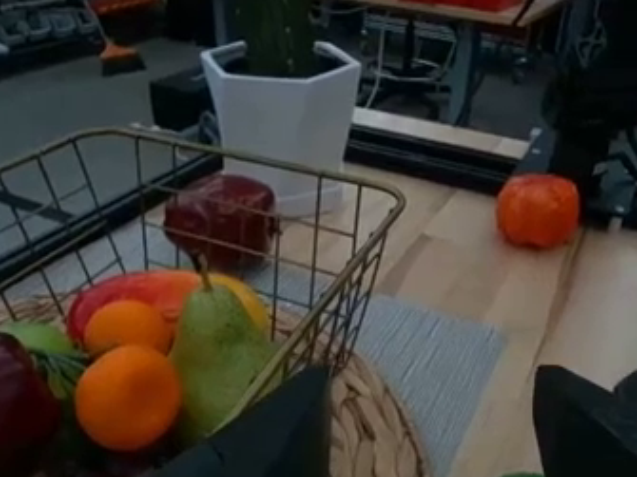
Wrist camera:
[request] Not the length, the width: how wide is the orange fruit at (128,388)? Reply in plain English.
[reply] Best guess: 4.2 cm.
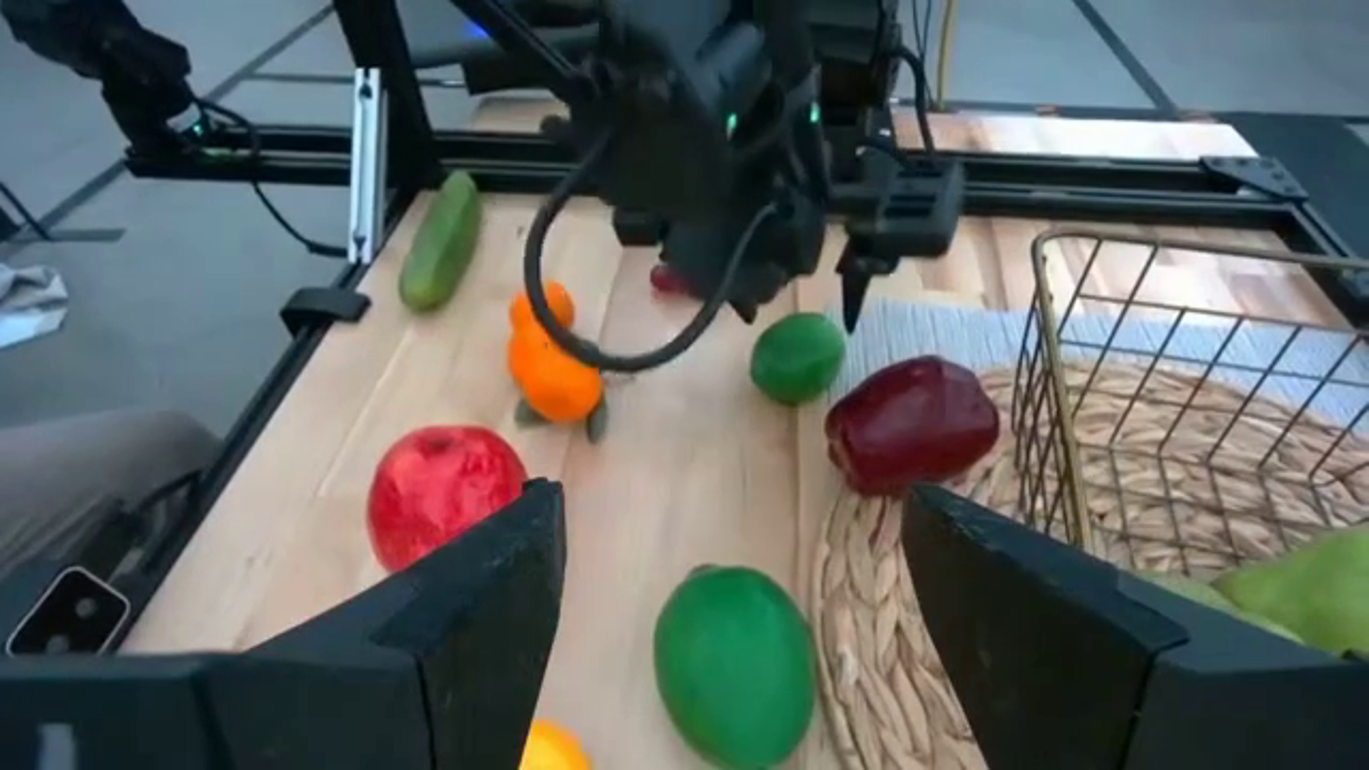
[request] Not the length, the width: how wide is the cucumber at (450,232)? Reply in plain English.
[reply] Best guess: 4.3 cm.
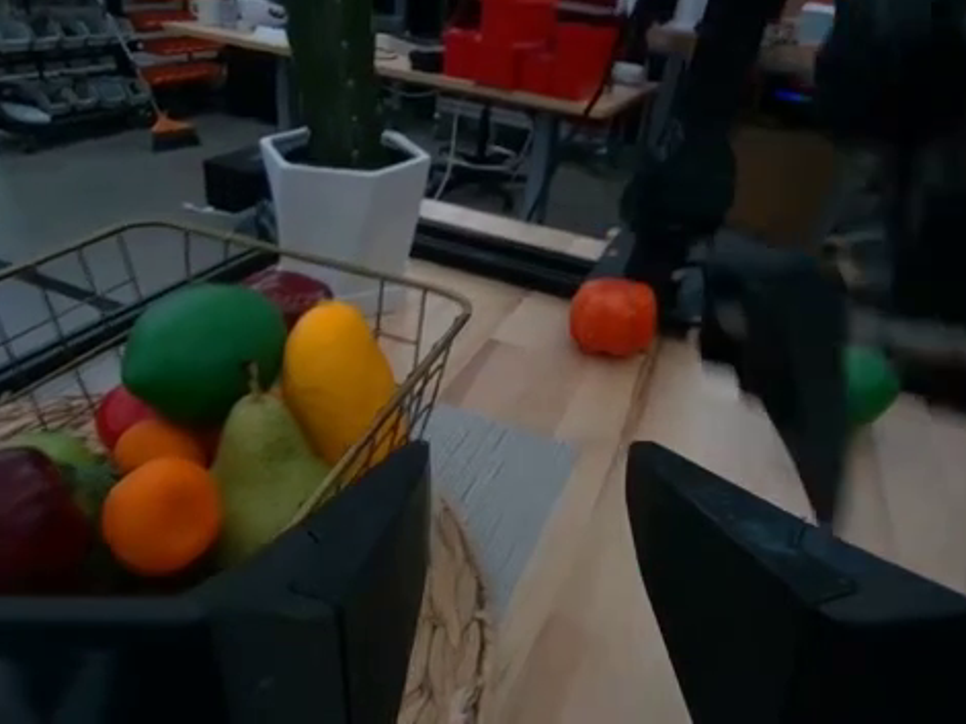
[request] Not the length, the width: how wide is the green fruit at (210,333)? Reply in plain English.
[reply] Best guess: 7.8 cm.
